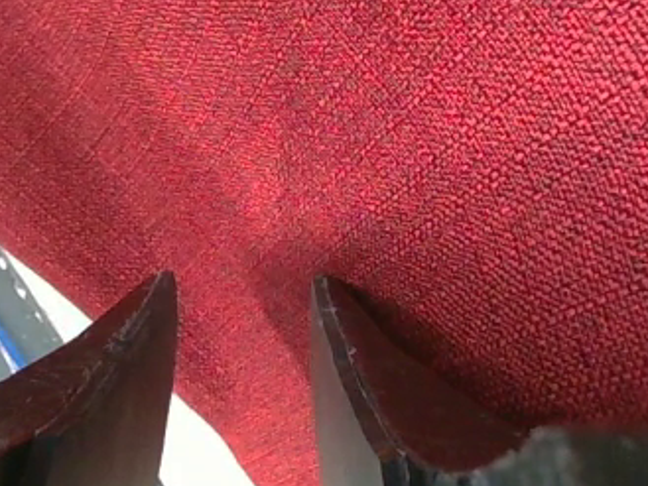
the point at (132, 473) distance from viewpoint = 11 centimetres.
camera range to the point at (499, 398) = 12 centimetres.
farthest of the point at (369, 477) and the point at (552, 217) = The point at (552, 217).
distance camera to the point at (138, 115) = 16 centimetres.
distance from camera to the point at (227, 128) = 14 centimetres.
